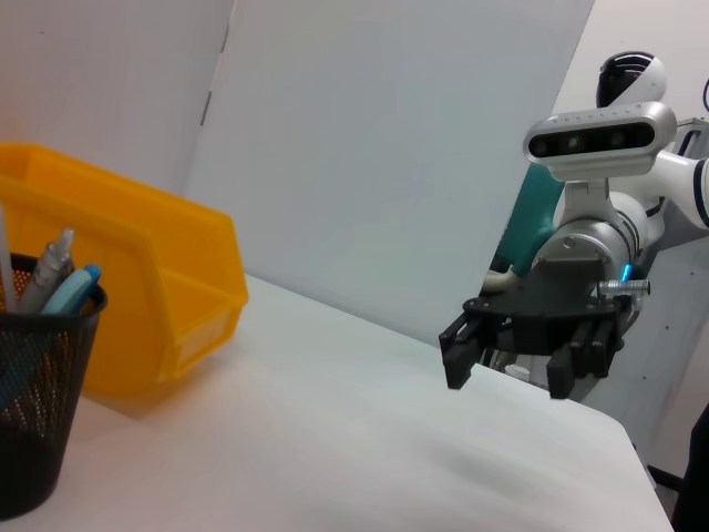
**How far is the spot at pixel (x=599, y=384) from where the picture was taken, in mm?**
Depth: 2005 millimetres.

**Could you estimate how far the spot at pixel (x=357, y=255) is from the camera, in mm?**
The camera is 843 millimetres from the spot at pixel (x=357, y=255).

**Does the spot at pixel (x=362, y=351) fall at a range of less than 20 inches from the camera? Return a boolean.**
False

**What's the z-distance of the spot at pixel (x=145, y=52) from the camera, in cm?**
68.1 centimetres or so.

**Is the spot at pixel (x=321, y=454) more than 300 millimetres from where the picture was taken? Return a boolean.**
True

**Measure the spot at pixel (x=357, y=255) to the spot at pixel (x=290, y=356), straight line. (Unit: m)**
Approximately 0.240 metres.

